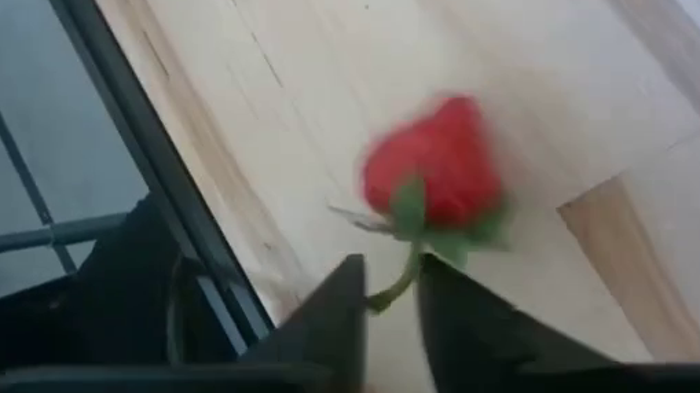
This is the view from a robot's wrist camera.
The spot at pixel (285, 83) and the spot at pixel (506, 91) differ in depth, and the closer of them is the spot at pixel (506, 91).
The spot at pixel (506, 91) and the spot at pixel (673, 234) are 4.9 cm apart.
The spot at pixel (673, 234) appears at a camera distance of 9.9 cm.
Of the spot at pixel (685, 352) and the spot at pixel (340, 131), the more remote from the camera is the spot at pixel (340, 131).
